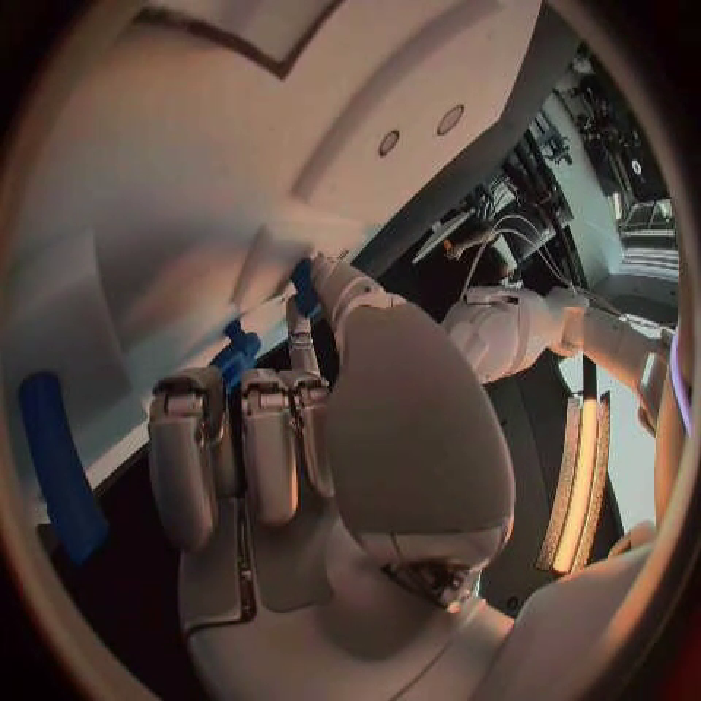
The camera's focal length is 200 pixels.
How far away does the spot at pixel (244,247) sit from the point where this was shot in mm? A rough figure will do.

80 mm

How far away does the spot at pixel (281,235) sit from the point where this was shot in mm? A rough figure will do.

89 mm

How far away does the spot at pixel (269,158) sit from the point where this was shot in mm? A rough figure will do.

51 mm

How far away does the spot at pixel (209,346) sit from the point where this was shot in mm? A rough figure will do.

128 mm

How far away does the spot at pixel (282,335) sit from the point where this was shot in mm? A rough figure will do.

298 mm

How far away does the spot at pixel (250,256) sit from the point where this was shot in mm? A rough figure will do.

88 mm

